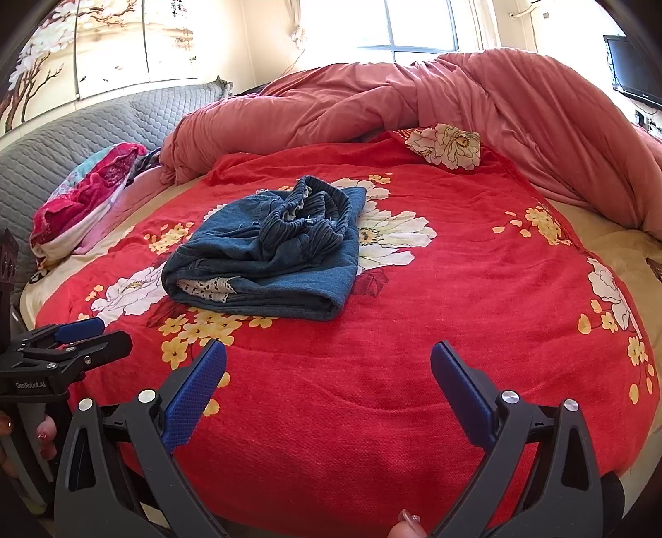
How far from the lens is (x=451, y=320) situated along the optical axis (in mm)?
161

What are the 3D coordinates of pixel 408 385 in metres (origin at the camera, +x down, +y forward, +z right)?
(0.064, 0.130, 0.045)

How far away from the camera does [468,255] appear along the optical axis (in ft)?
0.75

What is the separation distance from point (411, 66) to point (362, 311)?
71.6cm

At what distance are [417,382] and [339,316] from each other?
0.248ft

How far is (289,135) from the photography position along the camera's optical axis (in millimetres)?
593

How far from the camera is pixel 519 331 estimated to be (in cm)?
13.7

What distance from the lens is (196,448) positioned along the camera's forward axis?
110mm

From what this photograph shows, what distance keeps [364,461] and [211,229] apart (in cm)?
24.7

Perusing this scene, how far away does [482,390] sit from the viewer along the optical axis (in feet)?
0.22

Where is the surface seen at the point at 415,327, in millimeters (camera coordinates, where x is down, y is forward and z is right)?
(37, 163, 59)

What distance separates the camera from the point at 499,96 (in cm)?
36.6

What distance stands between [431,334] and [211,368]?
132 millimetres

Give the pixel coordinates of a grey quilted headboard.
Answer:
[103,123]

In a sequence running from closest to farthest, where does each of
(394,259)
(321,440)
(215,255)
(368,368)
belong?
(321,440) → (368,368) → (215,255) → (394,259)

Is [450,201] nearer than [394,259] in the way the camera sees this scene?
No

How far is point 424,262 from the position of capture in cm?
22.7

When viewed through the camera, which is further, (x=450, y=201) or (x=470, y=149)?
(x=470, y=149)
